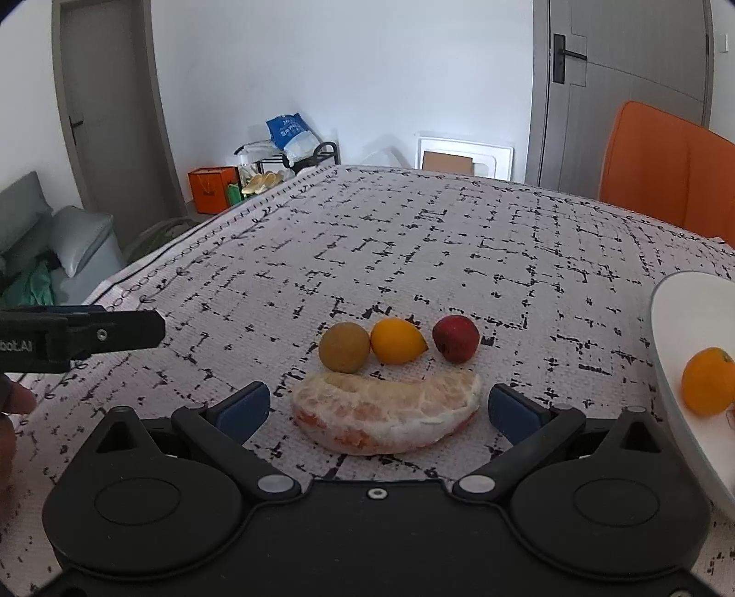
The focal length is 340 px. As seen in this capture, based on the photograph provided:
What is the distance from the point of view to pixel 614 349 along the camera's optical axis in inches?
6.55

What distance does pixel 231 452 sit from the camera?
0.065 metres

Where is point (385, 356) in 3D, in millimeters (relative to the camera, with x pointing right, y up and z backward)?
(4, -26, -169)

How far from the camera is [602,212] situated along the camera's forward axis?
325 millimetres

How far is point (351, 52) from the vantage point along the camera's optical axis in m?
1.389

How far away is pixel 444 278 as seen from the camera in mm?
223

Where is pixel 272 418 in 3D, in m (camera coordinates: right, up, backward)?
(-0.050, -0.055, -0.151)

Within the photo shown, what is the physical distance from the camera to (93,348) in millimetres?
110

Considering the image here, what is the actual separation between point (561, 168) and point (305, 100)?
4.534 feet

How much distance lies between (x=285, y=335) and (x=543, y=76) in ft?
5.051

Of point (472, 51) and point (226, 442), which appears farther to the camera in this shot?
point (472, 51)

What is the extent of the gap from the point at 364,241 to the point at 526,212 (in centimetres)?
16.8

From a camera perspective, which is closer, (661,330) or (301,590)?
(301,590)

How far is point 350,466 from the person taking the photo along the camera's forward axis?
0.431 ft

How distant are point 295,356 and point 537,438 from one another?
140 mm

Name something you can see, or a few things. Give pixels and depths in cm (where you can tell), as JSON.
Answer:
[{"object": "red fruit", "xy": [455, 339], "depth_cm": 16.5}, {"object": "peeled pomelo wedge", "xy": [388, 413], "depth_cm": 13.1}, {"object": "brown round fruit", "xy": [345, 346], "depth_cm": 16.5}, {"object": "white plate", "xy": [675, 367]}, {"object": "orange chair", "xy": [665, 166]}, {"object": "yellow-orange fruit", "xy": [397, 341], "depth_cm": 16.7}]

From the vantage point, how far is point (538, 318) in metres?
0.192

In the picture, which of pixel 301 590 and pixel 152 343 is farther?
pixel 152 343
